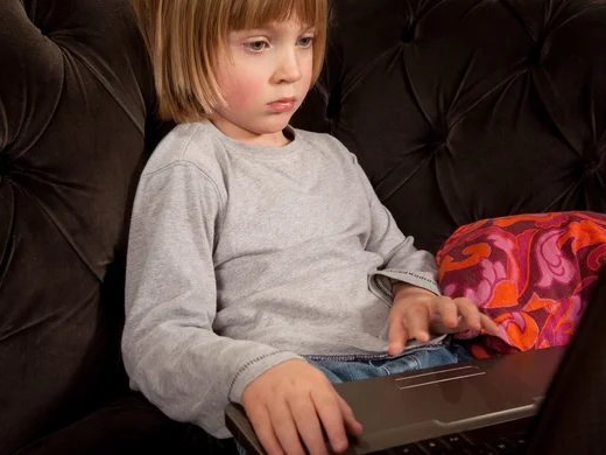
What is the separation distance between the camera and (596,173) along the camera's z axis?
123 centimetres

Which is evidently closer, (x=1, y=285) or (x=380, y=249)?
(x=1, y=285)

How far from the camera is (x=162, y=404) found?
831mm

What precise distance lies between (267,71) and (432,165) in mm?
416

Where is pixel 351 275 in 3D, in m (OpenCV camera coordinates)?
(0.07, 0.07, 1.04)

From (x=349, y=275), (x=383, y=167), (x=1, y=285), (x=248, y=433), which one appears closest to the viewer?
(x=248, y=433)

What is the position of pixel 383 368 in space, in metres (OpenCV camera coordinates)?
(0.10, 0.18, 0.92)

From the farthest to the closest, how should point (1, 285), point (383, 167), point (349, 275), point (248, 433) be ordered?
point (383, 167)
point (349, 275)
point (1, 285)
point (248, 433)

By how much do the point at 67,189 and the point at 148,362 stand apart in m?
0.26

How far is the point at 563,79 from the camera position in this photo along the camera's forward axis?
1244 mm

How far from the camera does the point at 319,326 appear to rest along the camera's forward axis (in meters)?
0.96

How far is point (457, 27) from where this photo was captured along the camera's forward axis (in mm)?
1297

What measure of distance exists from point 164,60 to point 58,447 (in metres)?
0.54

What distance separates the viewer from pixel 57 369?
0.88 m

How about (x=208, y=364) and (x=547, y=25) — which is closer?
(x=208, y=364)

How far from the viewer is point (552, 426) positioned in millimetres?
307

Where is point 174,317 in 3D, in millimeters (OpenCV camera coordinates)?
(-150, 105, 836)

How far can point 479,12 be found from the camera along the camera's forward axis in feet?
4.27

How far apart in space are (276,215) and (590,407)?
731 millimetres

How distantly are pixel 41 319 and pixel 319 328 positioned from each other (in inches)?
13.9

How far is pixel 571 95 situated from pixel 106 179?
79 centimetres

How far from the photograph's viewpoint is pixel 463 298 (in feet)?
2.99

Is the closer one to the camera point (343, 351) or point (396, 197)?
point (343, 351)
